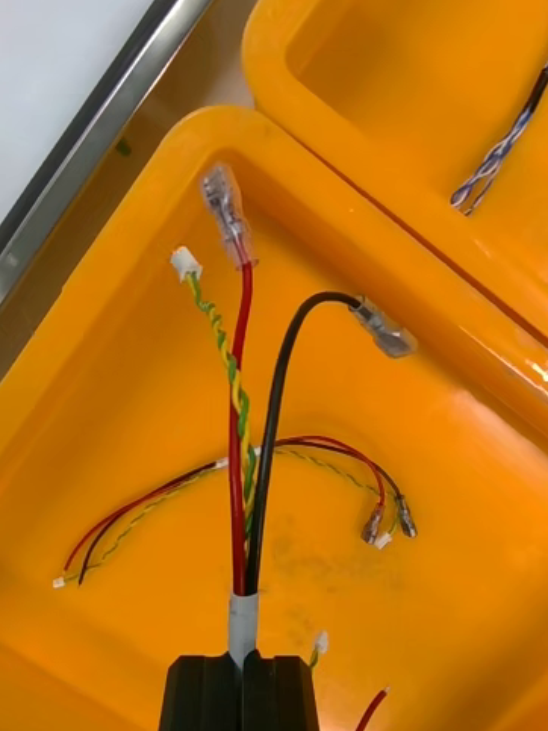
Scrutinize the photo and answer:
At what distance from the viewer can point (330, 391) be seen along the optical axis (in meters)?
0.295

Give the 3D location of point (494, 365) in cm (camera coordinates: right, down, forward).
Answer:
(8.8, 0.0, 24.4)

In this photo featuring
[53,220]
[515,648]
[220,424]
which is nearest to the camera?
[53,220]

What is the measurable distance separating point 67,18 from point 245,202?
0.360ft

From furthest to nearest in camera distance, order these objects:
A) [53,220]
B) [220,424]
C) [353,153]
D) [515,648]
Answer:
[515,648]
[220,424]
[53,220]
[353,153]

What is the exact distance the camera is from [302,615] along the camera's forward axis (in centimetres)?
31.7

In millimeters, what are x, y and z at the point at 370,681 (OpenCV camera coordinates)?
(53, 176, 328)

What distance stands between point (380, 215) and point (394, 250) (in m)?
0.013

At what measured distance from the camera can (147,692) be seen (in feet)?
1.051

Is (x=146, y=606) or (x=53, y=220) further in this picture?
(x=146, y=606)

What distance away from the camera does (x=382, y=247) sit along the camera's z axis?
22.1 cm

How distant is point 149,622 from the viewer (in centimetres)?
31.2

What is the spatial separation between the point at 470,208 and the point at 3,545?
285mm

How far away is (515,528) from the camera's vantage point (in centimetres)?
31.6

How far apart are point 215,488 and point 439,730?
0.195 meters

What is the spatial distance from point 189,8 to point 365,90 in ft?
0.275

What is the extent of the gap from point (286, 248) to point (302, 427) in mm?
87

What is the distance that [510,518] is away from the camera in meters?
0.315

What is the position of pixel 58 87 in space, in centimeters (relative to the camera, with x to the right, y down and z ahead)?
(-9.6, -12.4, 26.2)

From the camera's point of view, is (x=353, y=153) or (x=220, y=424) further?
(x=220, y=424)

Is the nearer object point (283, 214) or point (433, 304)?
point (433, 304)

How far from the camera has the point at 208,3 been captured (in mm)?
237

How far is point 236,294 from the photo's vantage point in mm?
284
